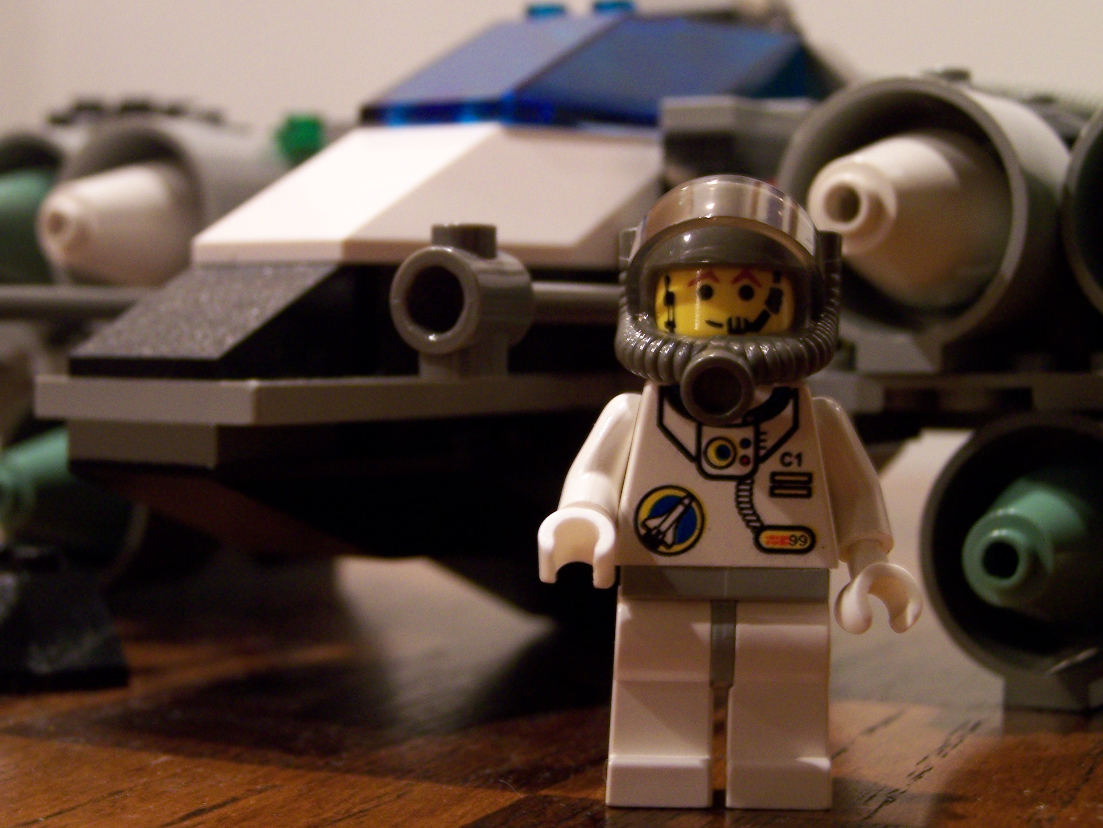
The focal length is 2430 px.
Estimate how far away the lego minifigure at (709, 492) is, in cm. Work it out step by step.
Endpoints: (677, 187), (819, 809)
Physical size: about 4.5 cm
Size in pixels = sqrt((819 - 677)^2 + (809 - 187)^2) = 638 px
Distance = focal length * physical size / size in pixels = 2430 * 4.5 / 638 = 17.1 cm
